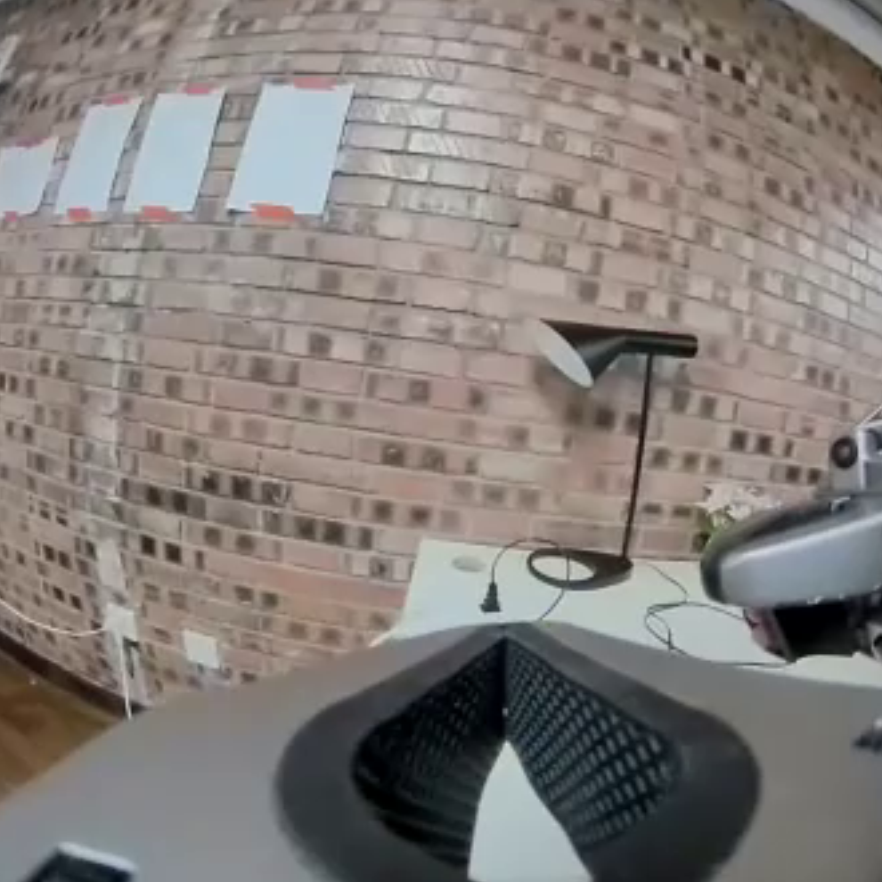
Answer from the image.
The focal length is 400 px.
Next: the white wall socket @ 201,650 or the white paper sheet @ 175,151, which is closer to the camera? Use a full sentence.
From the camera's viewpoint, the closer of the white wall socket @ 201,650 and the white paper sheet @ 175,151 is the white paper sheet.
